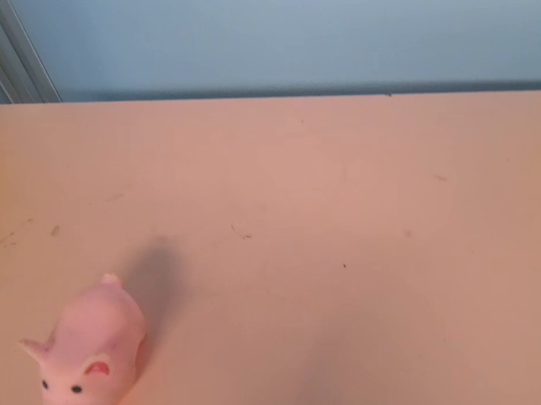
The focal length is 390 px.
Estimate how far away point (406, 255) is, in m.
0.175
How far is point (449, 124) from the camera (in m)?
0.225
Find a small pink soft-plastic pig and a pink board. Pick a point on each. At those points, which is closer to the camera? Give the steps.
Small pink soft-plastic pig: pixel (88, 353), depth ~ 13.1 cm
Pink board: pixel (484, 280), depth ~ 16.5 cm
Comparison: 13.1 < 16.5
Closer: small pink soft-plastic pig
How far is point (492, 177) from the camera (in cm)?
19.9
